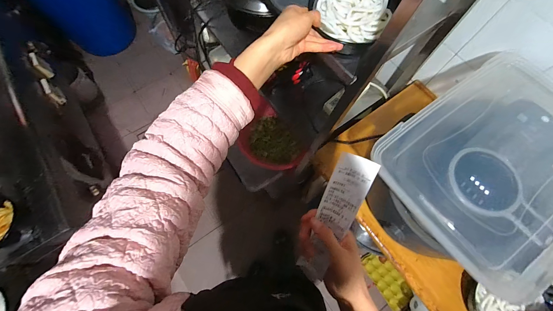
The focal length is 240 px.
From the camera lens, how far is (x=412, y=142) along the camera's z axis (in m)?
0.430

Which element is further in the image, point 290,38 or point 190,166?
point 290,38

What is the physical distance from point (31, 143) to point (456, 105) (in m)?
1.214

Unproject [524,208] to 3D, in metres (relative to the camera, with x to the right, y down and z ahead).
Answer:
(0.404, 0.087, 0.384)

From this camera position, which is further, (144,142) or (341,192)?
(341,192)

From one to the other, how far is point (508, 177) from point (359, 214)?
1.018 ft

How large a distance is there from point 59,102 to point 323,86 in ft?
3.856

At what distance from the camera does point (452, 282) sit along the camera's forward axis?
1.892ft

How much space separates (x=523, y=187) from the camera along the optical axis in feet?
1.294

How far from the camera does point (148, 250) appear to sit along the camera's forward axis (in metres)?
0.223

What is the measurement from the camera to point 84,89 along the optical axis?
1606 millimetres

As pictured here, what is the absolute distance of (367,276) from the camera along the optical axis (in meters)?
1.401

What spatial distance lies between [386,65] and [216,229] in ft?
4.257

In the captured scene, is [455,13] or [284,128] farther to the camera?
[284,128]

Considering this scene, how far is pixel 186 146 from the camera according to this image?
305 millimetres

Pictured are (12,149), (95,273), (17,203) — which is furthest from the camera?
(12,149)

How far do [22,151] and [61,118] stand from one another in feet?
0.702

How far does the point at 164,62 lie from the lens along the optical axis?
1.760 meters

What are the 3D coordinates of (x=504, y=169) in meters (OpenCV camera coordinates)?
(0.390, 0.024, 0.403)

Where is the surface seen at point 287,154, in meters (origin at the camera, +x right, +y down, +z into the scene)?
(0.047, -0.006, 1.009)

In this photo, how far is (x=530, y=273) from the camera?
1.131ft

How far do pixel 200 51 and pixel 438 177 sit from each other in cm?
113.9

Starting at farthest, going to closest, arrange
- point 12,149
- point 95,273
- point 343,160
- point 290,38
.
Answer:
point 12,149, point 290,38, point 343,160, point 95,273
